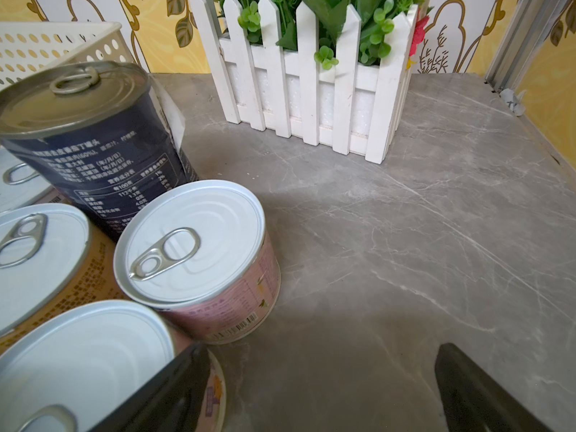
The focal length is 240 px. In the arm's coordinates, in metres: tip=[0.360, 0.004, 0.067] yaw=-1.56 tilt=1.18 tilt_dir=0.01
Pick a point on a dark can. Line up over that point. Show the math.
Dark can: pixel (80, 121)
Where the gripper would land: (318, 385)
Error right in the image ≈ -0.110 m
Error up in the image ≈ 0.079 m
Image right, in the arm's axes = (cos(yaw), sin(yaw)) = (cos(-1.56), sin(-1.56)) = (0.011, -1.000)
Image up, in the arm's axes = (-sin(yaw), cos(yaw)) = (1.000, 0.011)
Move = error right * image right + error up * image up = -0.110 * (0.011, -1.000) + 0.079 * (1.000, 0.011) = (0.078, 0.111) m
Target = tip + move = (0.360, 0.004) + (0.078, 0.111) = (0.438, 0.115) m
Length of the move = sqrt(0.078^2 + 0.111^2) = 0.136 m
Lined up to begin with (within 0.02 m)? 0.136 >= 0.02, so no
